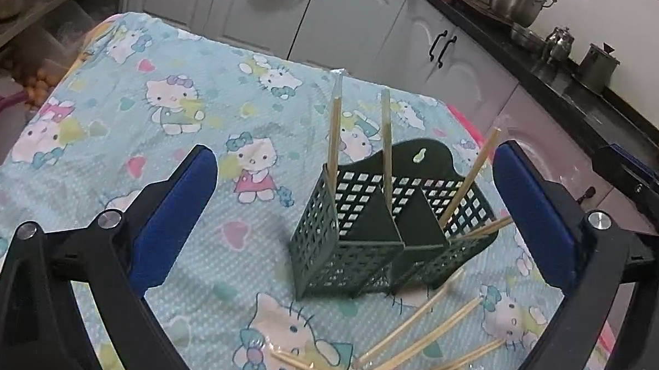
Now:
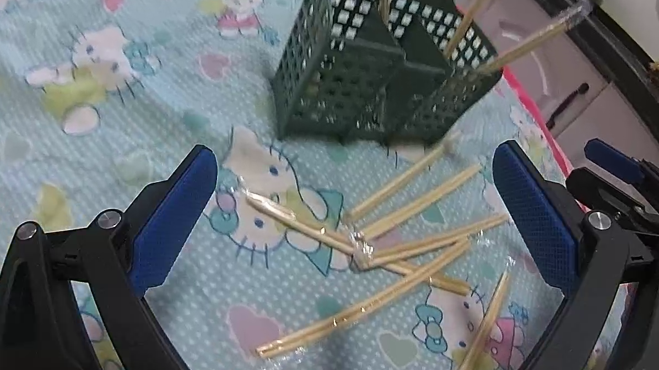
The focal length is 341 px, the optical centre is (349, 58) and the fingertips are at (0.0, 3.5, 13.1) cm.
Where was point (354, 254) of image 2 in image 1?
out of view
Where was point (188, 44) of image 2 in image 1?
[210, 213]
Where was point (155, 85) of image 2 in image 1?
[185, 259]
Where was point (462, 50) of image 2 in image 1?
[463, 208]
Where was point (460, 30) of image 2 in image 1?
[461, 191]
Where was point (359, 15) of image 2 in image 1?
[365, 195]
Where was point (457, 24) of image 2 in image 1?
[457, 187]
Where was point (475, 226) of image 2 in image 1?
[472, 354]
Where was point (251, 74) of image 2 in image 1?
[269, 240]
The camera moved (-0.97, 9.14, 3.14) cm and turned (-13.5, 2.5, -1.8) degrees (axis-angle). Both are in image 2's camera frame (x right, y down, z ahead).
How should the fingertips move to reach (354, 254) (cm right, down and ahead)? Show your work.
Match in image 1: out of view, so can't triangulate
Estimated depth ≈ 20.7 cm
Right of the camera ≈ 0.4 cm
Down from the camera ≈ 13.5 cm
From the fingertips = (right, down, depth) - fingertips = (0.4, 13.5, 20.7) - (0.0, 3.5, 13.1) = (0.4, 10.0, 7.6) cm
Between the fingers? no
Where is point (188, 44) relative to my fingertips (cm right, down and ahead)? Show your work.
Match in image 1: (210, 213)
Lens distortion: too large to triangulate
Estimated depth ≈ 29.0 cm
Right of the camera ≈ -14.9 cm
Down from the camera ≈ -1.2 cm
From the fingertips = (right, down, depth) - fingertips = (-14.9, -1.2, 29.0) - (0.0, 3.5, 13.1) = (-14.9, -4.7, 15.9) cm
Between the fingers? no
